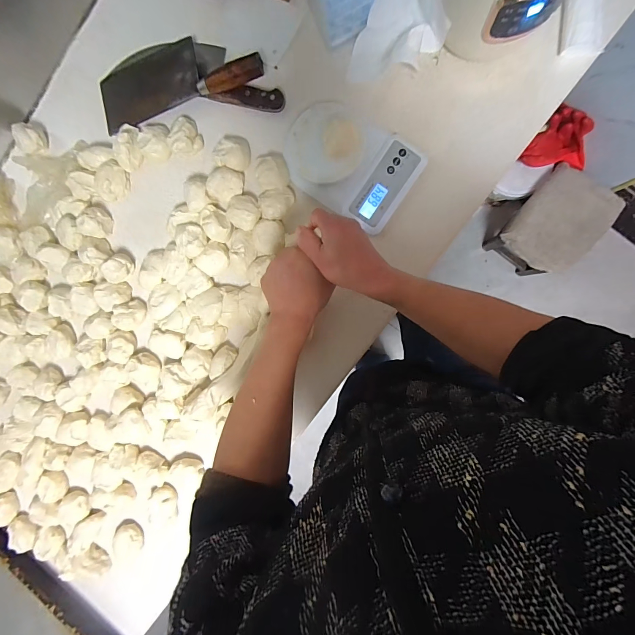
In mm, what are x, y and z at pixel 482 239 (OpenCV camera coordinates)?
(639, -301, 1267)

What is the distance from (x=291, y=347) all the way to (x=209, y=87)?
1.447 ft

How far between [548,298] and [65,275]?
171.0 cm

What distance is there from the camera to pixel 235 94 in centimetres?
51.8

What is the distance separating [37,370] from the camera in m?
0.61

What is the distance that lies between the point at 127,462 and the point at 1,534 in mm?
315

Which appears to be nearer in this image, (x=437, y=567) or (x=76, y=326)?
(x=437, y=567)

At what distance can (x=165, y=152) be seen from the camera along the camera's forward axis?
0.55 metres

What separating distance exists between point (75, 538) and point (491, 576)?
740 millimetres

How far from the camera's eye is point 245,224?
1.764 feet

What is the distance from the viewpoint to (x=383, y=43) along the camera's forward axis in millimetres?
509

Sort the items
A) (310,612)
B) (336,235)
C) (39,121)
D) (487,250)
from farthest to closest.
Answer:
(487,250) > (39,121) > (336,235) > (310,612)

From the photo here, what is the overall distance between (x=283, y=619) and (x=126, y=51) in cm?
79.3

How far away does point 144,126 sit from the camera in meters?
0.56

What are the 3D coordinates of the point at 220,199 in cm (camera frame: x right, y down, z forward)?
(-15.9, -19.4, 53.9)

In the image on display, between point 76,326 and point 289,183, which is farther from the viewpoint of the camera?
point 76,326

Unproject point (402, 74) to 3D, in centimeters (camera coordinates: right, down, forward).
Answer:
(12.9, -36.9, 49.8)

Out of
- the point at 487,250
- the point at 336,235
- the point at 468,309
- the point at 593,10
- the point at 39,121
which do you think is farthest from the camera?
the point at 487,250

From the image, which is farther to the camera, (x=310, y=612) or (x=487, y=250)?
(x=487, y=250)

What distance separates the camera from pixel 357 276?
0.35 m

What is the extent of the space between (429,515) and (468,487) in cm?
2.8

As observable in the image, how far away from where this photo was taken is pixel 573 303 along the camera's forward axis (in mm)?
1420

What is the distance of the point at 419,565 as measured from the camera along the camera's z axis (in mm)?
165
